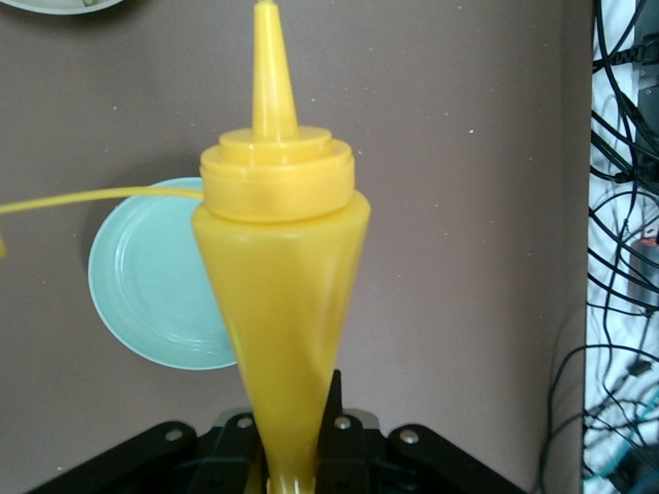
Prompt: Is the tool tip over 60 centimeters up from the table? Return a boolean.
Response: False

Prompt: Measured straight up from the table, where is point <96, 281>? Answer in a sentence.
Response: It's 2.2 centimeters up.

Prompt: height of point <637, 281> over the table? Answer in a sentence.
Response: Its height is 1.6 centimeters.

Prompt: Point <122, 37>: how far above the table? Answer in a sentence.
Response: Its height is 0.0 centimeters.

